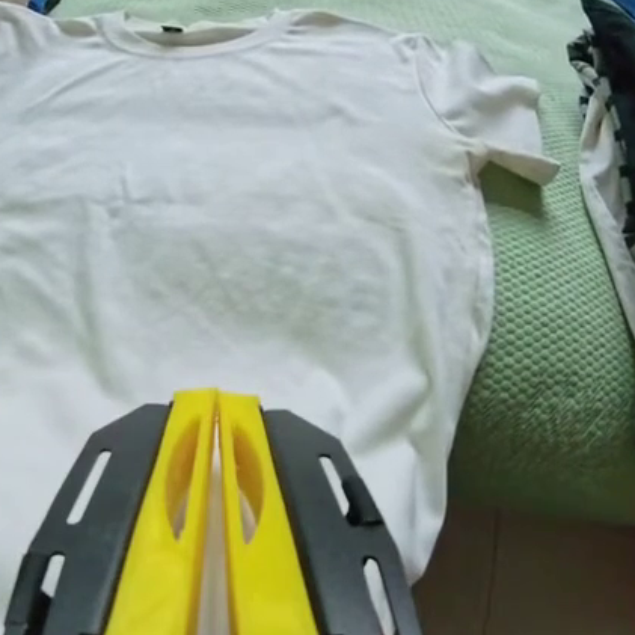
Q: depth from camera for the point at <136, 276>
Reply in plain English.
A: The estimated depth of the point at <136, 276> from the camera is 9.5 in.
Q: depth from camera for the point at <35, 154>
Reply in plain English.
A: The estimated depth of the point at <35, 154> from the camera is 11.0 in.
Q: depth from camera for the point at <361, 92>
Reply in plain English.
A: The estimated depth of the point at <361, 92> from the camera is 13.7 in.
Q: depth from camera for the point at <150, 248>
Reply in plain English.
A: The estimated depth of the point at <150, 248> from the camera is 9.9 in.
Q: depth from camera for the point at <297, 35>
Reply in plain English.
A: The estimated depth of the point at <297, 35> from the camera is 15.3 in.
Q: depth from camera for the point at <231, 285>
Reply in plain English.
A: The estimated depth of the point at <231, 285> from the camera is 9.6 in.
